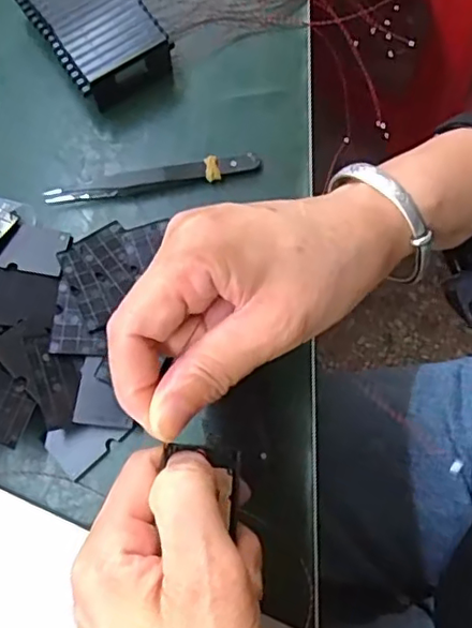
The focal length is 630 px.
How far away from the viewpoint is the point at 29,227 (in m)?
0.336

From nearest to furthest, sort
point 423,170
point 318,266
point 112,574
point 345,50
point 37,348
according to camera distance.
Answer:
1. point 112,574
2. point 318,266
3. point 423,170
4. point 37,348
5. point 345,50

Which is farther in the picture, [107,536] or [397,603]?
[397,603]

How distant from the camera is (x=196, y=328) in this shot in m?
0.247

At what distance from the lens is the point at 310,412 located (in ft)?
1.029

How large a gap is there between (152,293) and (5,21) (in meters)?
0.264

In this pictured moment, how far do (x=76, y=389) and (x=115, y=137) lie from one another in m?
0.147

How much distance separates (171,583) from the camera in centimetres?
20.1

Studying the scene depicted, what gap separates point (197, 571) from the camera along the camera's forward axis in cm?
19.9

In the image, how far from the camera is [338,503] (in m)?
0.446

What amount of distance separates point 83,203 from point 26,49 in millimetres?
117

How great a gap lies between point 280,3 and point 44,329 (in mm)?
240

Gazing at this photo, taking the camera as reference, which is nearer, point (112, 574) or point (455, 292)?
point (112, 574)

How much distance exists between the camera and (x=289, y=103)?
0.361 m

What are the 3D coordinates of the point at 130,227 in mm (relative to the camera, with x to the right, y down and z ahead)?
(-57, -47, 340)

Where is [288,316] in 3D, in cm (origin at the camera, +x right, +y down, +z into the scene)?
(1.9, 0.1, 23.5)

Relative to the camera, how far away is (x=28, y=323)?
31.5 centimetres

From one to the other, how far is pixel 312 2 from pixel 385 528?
34.9 centimetres

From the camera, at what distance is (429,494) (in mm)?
448

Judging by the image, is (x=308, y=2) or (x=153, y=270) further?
(x=308, y=2)

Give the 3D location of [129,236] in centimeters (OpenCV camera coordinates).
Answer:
(-5.8, -4.2, 33.8)

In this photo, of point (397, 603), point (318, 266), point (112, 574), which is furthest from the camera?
point (397, 603)

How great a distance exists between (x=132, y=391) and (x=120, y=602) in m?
0.069
